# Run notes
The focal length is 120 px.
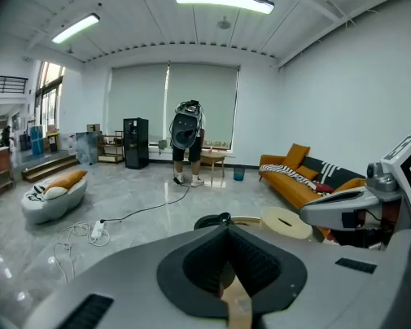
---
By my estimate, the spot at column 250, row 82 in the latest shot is 2.5m from the camera.
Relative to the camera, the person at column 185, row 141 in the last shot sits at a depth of 1.6m.
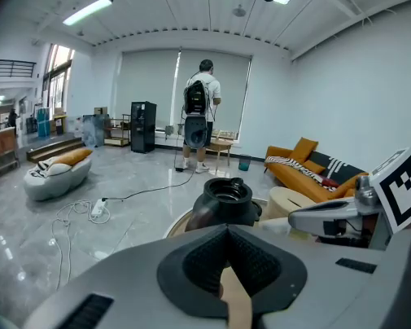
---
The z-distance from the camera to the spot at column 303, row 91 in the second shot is 1.8m.
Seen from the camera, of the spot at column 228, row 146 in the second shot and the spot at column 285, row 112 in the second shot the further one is the spot at column 285, row 112 in the second shot.
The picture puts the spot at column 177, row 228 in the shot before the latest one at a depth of 1.1m.
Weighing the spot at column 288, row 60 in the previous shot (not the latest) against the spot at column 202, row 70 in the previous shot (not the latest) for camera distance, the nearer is the spot at column 288, row 60 in the previous shot (not the latest).
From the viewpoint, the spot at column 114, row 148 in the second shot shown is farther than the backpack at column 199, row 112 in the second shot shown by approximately 1.2m.
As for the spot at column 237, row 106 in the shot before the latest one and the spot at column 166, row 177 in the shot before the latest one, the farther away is the spot at column 237, row 106 in the shot before the latest one.
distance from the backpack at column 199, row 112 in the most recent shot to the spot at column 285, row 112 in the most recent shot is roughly 2.3m
